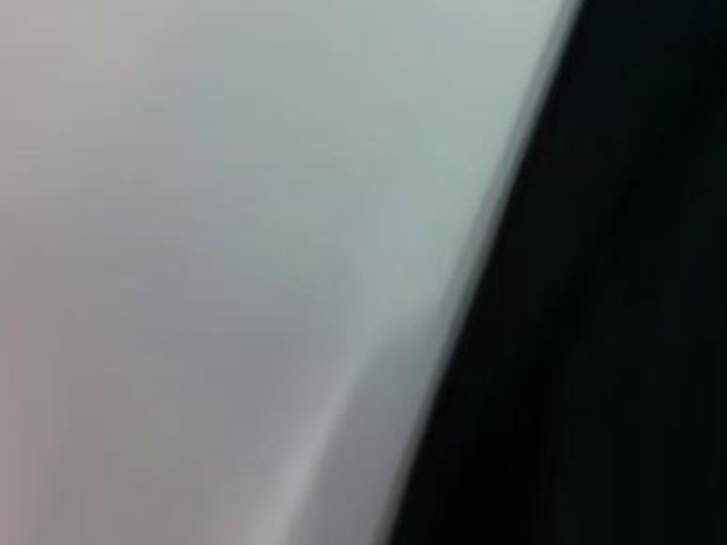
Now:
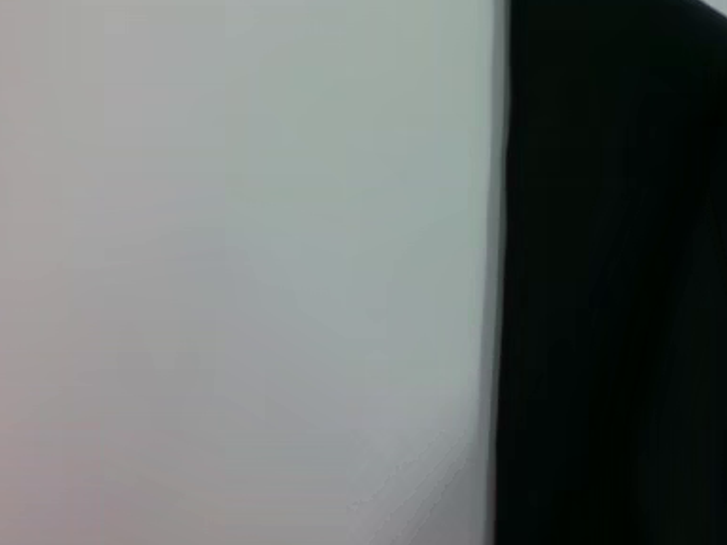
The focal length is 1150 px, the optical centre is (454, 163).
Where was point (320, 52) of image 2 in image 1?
out of view
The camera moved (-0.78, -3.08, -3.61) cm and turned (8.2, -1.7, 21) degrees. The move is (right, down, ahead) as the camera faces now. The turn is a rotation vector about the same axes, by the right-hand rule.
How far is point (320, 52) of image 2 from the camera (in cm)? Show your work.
In image 1: out of view, so can't triangulate
Depth ≈ 22.4 cm
